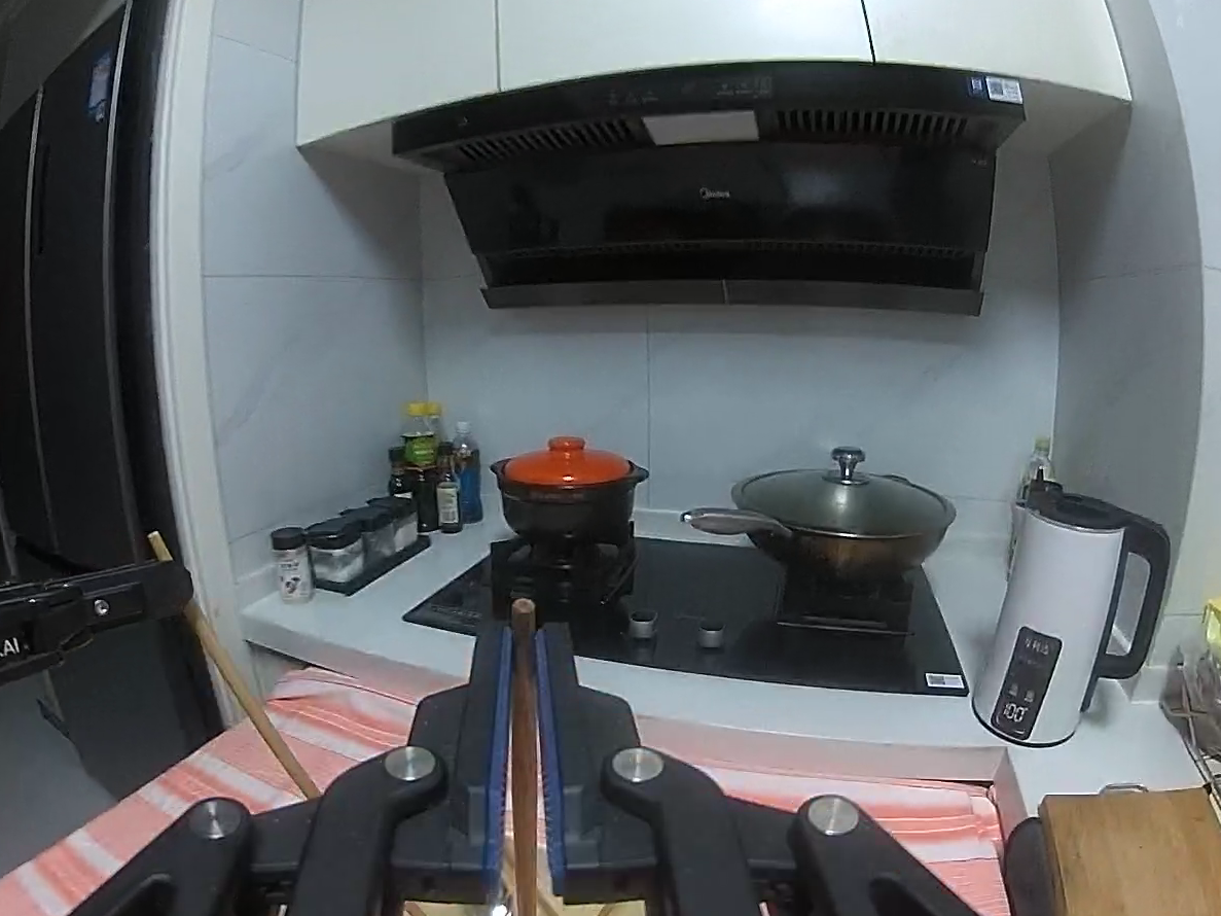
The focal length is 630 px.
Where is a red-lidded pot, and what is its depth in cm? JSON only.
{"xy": [572, 494], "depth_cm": 89.1}
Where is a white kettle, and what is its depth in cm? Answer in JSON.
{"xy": [1024, 694], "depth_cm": 45.2}
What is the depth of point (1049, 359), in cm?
80.7
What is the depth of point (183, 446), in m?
0.79
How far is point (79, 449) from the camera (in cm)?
95.1
